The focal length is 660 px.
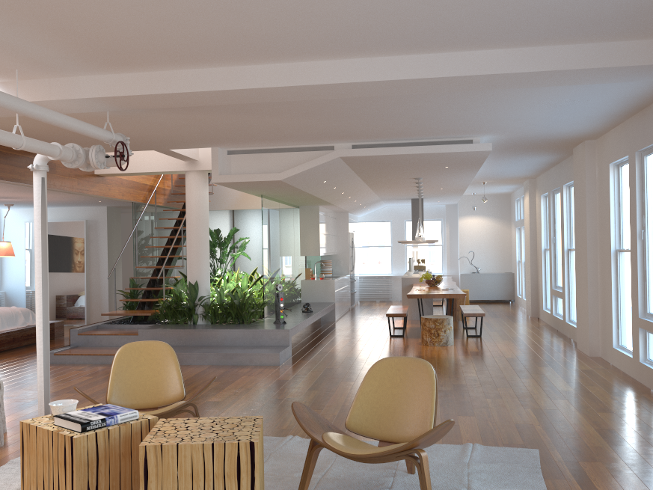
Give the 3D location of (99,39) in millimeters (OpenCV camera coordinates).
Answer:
(-1471, -1335, 4301)

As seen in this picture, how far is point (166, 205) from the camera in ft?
40.6

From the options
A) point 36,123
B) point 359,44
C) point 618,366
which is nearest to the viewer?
point 359,44

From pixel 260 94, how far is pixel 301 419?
266cm

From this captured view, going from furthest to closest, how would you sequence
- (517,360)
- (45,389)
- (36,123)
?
1. (517,360)
2. (36,123)
3. (45,389)

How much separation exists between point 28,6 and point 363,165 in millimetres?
5684

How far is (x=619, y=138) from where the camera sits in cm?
728

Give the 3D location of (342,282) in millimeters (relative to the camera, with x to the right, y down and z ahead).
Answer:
(350, 798, 14153)

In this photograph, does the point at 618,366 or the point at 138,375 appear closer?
the point at 138,375

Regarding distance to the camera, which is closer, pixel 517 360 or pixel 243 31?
pixel 243 31

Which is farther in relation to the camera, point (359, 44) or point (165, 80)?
point (165, 80)

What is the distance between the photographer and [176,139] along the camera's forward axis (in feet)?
25.1

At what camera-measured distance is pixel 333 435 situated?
364 cm

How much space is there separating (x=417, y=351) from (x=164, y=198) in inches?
230

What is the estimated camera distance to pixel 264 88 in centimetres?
500

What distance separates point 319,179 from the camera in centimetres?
924

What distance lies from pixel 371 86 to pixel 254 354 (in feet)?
13.7

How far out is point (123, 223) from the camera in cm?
1444

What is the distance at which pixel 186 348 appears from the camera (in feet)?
28.1

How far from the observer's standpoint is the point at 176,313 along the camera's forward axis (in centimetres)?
957

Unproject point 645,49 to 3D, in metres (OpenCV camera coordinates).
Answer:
(2.19, -1.34, 4.56)

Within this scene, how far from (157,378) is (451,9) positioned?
3.24 m

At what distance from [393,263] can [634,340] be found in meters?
11.1
